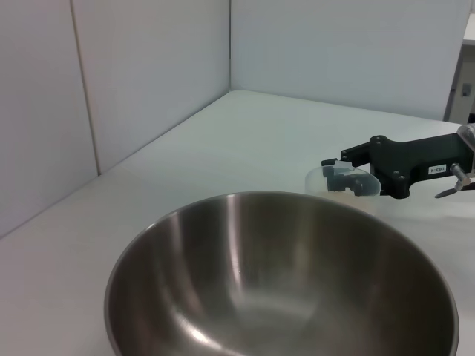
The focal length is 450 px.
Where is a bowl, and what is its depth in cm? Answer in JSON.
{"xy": [282, 282], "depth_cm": 40.5}
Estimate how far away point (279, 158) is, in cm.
64.4
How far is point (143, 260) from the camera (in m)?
0.338
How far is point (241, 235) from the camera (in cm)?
40.4
